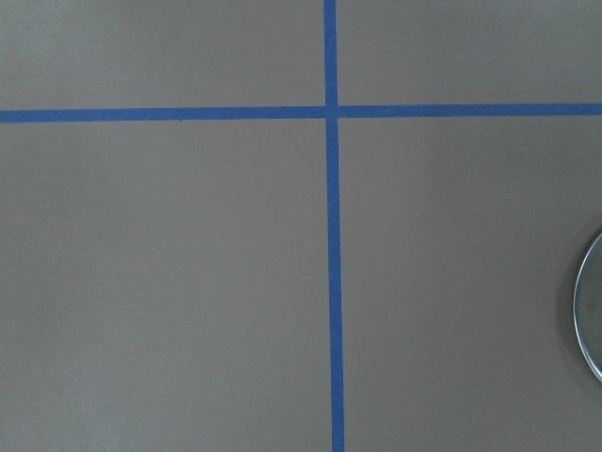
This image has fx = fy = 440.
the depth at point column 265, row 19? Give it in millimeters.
Close to 358 millimeters.

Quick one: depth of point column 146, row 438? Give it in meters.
Maybe 0.352 meters.

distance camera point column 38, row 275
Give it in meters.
Somewhere near 0.353 meters.

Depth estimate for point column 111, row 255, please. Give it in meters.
About 0.354 meters.

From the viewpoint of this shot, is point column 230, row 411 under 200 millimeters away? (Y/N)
N

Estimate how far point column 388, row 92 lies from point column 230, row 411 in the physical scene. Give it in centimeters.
approx 28.9 centimeters

